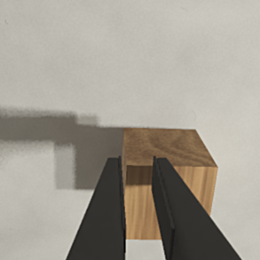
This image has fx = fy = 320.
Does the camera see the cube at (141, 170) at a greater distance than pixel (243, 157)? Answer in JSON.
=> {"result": false}
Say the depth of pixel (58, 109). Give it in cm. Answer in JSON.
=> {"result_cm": 15.8}
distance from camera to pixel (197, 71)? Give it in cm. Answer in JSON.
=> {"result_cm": 15.4}
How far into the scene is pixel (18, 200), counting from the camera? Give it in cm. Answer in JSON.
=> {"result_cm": 17.9}
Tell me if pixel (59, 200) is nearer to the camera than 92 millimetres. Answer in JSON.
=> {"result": false}
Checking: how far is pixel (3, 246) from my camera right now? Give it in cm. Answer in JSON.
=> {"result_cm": 19.1}
